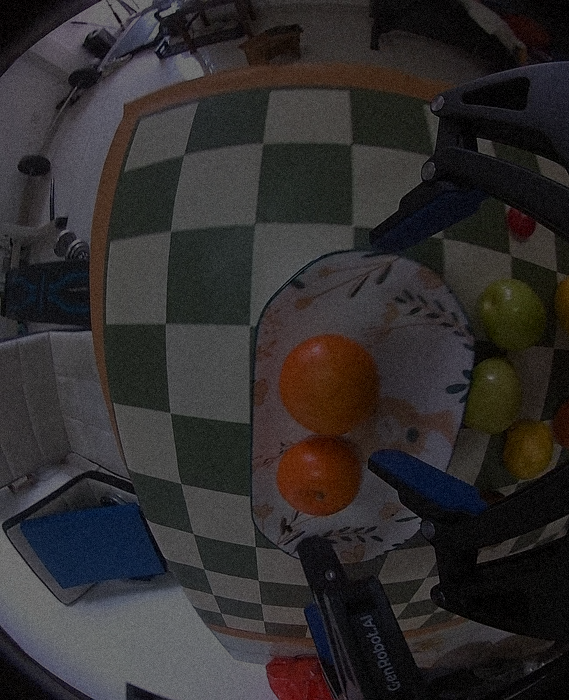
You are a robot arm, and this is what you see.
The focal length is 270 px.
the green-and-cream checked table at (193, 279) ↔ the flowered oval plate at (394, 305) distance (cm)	16
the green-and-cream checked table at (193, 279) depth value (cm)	20
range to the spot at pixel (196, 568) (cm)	26
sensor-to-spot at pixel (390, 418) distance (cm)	20
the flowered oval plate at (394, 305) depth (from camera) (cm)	18
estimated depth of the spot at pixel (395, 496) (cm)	21
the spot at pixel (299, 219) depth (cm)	19
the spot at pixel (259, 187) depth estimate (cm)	18
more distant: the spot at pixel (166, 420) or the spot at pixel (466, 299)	spot at pixel (166, 420)
